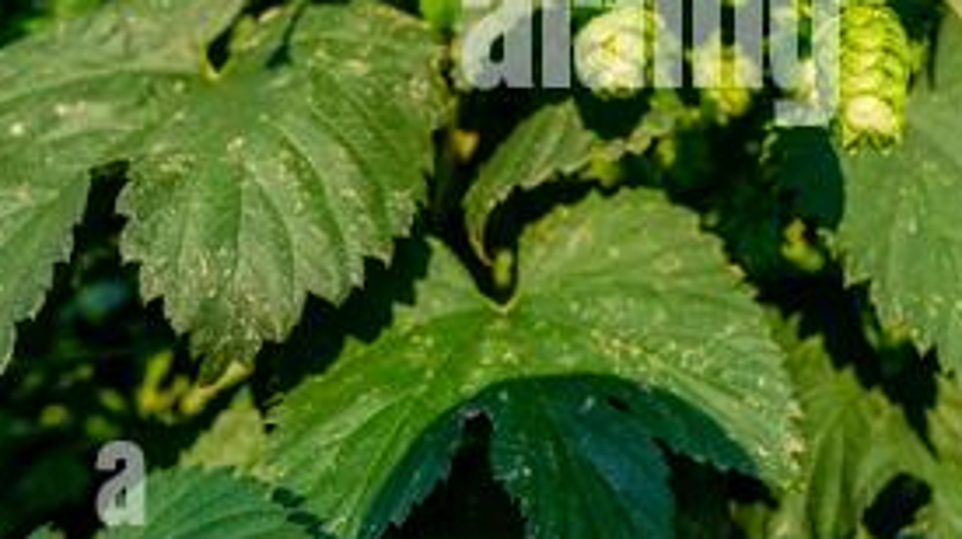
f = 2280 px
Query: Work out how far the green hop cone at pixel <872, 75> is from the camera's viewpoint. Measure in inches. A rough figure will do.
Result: 19 in from the camera.
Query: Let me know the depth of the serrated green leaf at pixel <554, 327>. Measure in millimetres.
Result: I'd say 557 mm.
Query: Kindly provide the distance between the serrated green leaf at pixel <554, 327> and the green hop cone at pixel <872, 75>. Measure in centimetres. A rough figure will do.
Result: 12 cm
